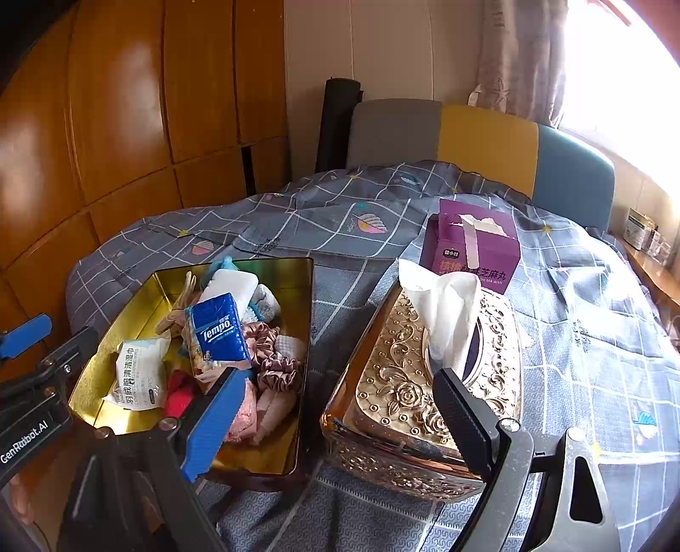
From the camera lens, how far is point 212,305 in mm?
228

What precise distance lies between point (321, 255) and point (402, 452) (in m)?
0.369

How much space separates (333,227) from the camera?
0.532 m

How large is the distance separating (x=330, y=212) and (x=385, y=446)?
49.2 cm

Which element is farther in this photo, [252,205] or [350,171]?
[350,171]

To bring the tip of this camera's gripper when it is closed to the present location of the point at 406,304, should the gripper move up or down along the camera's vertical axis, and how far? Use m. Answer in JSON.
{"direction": "up", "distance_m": 0.031}

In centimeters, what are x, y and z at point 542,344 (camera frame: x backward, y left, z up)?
(-28.0, -28.7, -6.7)

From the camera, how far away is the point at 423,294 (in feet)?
0.473

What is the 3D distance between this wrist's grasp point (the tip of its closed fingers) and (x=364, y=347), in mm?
45

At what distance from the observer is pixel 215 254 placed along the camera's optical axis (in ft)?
1.593

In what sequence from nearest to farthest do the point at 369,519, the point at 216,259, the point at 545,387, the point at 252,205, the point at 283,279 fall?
1. the point at 369,519
2. the point at 545,387
3. the point at 283,279
4. the point at 216,259
5. the point at 252,205

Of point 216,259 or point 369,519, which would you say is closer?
point 369,519

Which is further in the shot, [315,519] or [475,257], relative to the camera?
[475,257]

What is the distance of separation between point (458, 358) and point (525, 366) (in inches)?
8.27

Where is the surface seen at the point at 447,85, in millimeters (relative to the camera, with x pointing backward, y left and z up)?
(-808, -491, 946)

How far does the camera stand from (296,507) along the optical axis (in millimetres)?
157

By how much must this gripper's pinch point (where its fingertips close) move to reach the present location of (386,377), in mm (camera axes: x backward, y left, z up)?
(-12, -26, -9)

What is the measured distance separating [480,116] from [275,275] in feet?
3.070

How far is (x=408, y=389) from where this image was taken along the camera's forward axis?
134 mm

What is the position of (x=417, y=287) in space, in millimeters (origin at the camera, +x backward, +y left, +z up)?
(-152, -48, 6)

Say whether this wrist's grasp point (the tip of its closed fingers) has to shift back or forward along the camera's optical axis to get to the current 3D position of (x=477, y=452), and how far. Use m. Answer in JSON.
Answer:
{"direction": "back", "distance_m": 0.065}

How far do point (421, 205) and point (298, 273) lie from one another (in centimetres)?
35.1

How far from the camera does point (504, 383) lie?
0.132 m

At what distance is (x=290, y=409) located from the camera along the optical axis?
21.1cm

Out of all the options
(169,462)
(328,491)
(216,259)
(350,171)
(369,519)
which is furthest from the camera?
(350,171)

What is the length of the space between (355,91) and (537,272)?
1089mm

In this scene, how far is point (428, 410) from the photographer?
12.3 cm
